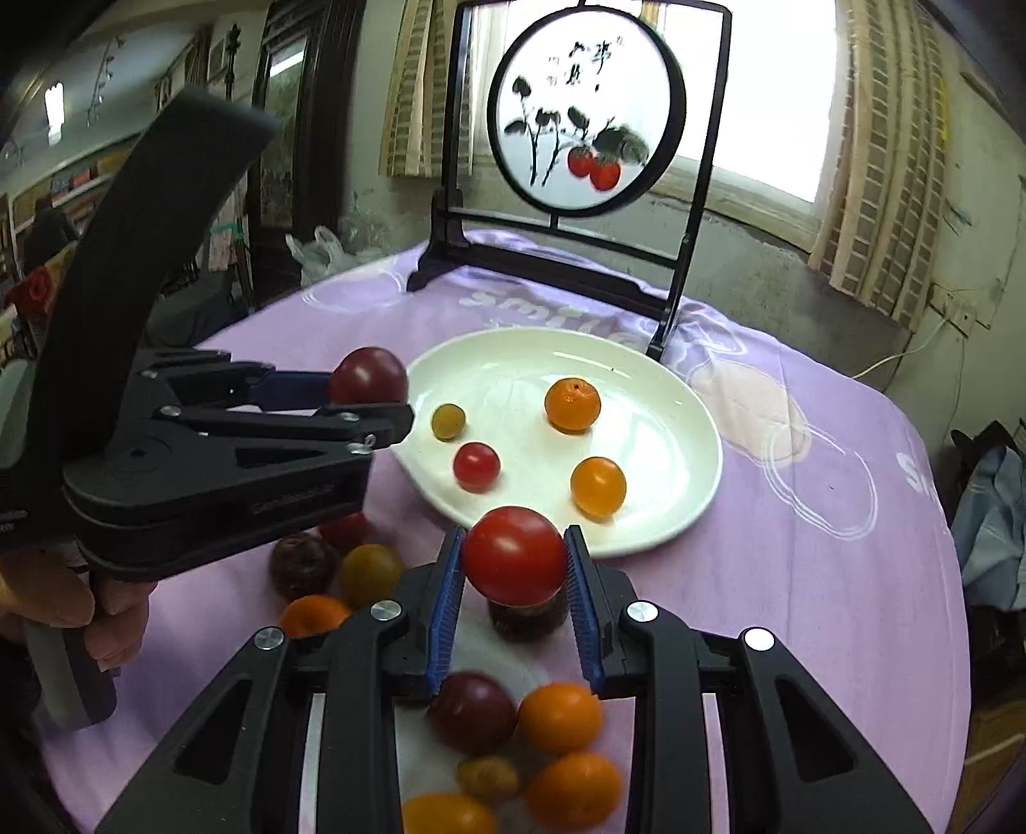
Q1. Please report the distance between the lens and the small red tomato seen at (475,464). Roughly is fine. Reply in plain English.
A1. That's 10 inches.

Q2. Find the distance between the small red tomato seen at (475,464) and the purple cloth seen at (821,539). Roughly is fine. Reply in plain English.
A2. The distance is about 11 inches.

